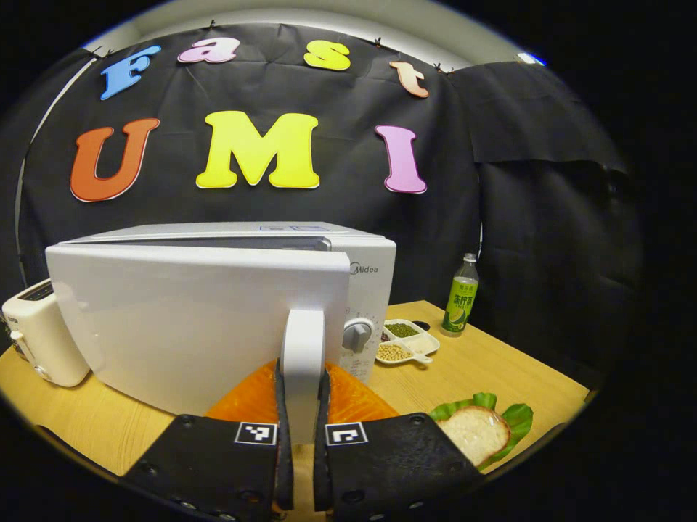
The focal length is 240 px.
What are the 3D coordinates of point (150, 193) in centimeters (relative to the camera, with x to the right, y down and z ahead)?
(-50.6, -20.9, 41.8)

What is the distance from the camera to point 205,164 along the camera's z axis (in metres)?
0.490

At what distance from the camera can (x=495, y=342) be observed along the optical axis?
0.433m

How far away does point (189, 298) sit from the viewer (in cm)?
10.6

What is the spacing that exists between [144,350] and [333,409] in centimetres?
14.2

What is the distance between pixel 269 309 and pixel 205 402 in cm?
12.0

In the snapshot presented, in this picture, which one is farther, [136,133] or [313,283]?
[136,133]

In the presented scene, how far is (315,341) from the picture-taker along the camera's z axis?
10.5 centimetres

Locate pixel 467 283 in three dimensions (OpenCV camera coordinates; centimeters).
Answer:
(24.5, 5.1, 42.9)

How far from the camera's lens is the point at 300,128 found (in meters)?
0.593

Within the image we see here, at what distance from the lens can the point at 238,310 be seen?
113mm

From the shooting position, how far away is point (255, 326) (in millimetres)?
117

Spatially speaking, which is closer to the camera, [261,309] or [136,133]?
[261,309]

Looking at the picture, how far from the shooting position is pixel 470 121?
774 millimetres

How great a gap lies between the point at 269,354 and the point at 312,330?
0.129 ft

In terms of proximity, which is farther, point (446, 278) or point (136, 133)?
point (446, 278)

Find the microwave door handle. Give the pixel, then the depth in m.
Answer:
[301,362], 0.098 m

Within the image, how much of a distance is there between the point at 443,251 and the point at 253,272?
841mm
